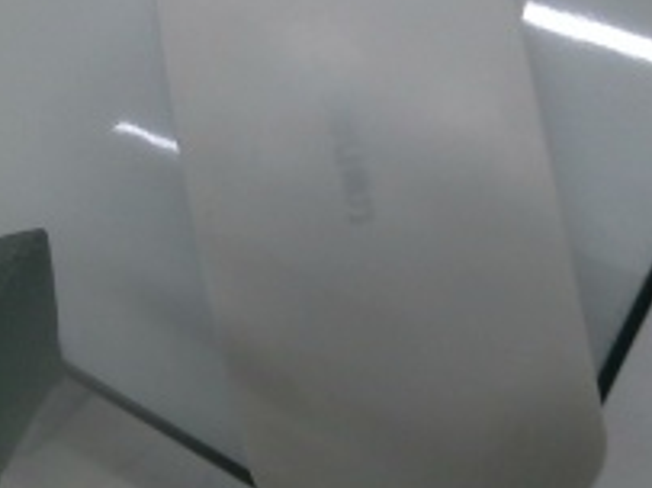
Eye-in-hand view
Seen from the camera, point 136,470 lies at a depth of 17.5 cm.
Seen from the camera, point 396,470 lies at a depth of 14.7 cm.
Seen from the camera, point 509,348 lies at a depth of 14.1 cm.
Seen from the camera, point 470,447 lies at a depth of 14.4 cm.
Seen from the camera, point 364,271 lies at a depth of 14.6 cm.
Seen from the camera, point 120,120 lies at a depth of 15.5 cm.
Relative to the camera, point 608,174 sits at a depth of 13.8 cm.
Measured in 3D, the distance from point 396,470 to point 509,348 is 3.5 cm.
